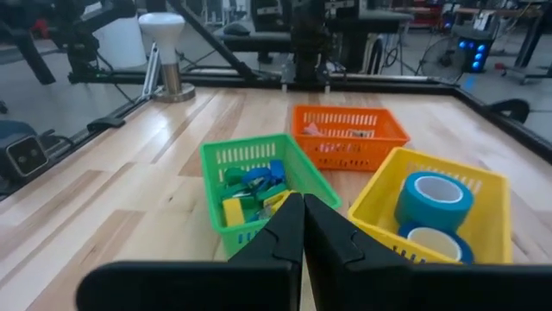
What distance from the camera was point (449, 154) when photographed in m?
0.432

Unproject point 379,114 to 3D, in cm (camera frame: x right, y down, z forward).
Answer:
(16.3, -6.8, 44.4)

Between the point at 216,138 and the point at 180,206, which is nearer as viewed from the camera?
the point at 180,206

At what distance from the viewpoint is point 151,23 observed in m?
0.552

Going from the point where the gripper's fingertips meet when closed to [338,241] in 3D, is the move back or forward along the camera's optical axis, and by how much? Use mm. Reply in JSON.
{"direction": "back", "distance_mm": 42}

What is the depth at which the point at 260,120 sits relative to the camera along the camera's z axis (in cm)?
54.4

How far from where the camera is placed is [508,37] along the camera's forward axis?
142.29 inches

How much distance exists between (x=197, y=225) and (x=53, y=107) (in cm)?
297.2

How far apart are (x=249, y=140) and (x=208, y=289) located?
31.9 cm

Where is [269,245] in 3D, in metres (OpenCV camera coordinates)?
(-0.002, 0.021, 0.065)

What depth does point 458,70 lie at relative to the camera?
3174 millimetres

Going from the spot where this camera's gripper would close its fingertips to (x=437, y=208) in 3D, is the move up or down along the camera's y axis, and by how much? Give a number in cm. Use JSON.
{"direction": "down", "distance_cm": 2.8}

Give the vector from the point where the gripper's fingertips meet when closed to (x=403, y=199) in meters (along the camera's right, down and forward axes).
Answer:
(0.117, 0.025, 0.172)

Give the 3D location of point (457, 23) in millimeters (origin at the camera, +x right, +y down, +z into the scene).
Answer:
(2308, -1699, 3530)

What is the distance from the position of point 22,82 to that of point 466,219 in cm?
429.2

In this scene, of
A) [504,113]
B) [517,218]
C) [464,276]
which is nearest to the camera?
[464,276]

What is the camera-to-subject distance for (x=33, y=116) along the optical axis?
2.325 m

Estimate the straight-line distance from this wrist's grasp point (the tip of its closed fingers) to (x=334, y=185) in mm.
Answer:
262

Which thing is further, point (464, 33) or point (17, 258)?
point (464, 33)

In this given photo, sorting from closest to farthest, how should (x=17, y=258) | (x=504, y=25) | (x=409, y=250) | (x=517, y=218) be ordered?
(x=409, y=250), (x=17, y=258), (x=517, y=218), (x=504, y=25)

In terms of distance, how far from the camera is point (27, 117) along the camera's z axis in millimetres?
2299

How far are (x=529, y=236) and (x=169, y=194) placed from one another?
40.0 centimetres

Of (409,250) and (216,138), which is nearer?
(409,250)

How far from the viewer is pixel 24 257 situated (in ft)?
0.859

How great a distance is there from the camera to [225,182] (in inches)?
13.88

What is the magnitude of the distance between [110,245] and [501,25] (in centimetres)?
464.4

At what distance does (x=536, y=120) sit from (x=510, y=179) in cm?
263.2
